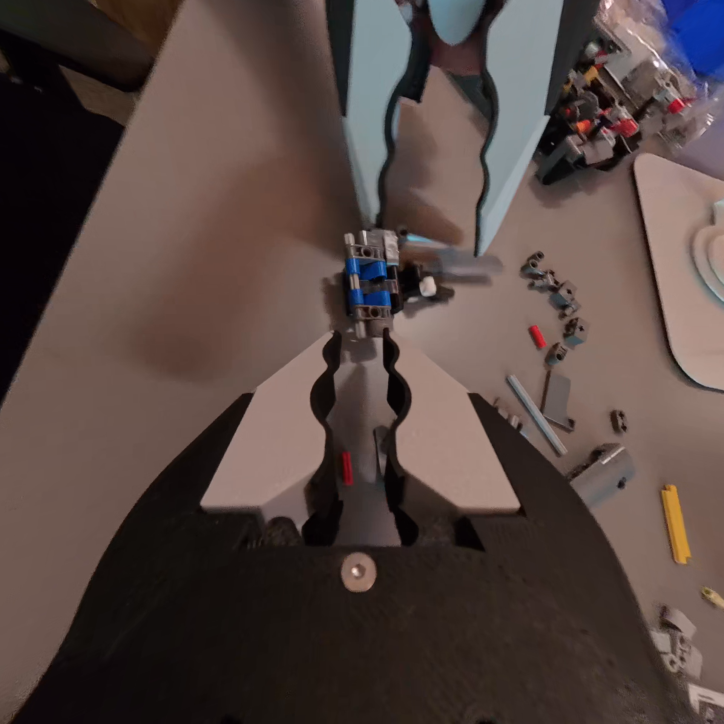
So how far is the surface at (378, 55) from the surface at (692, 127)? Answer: approx. 38.1 centimeters
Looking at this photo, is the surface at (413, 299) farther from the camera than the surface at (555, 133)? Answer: no
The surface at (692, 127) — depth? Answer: approx. 30.3 centimeters
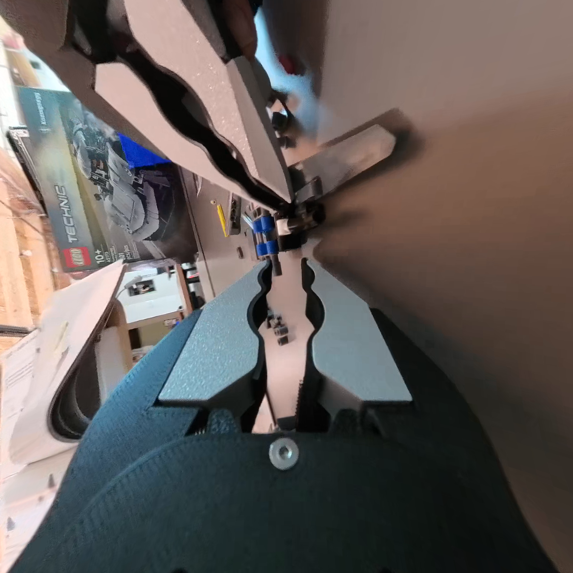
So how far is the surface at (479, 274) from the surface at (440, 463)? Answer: approx. 5.6 centimeters
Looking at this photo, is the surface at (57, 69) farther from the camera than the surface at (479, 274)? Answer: yes
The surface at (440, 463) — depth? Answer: approx. 5.1 centimeters
